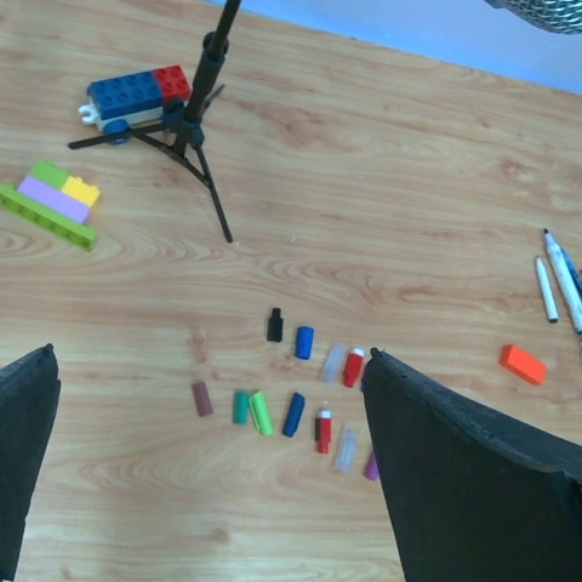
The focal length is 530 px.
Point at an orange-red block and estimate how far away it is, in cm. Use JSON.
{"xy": [519, 360], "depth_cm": 58.6}
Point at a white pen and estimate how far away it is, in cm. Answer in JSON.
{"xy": [580, 320], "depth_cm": 62.8}
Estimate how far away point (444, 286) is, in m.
0.602
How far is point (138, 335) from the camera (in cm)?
49.4
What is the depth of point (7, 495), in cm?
11.0
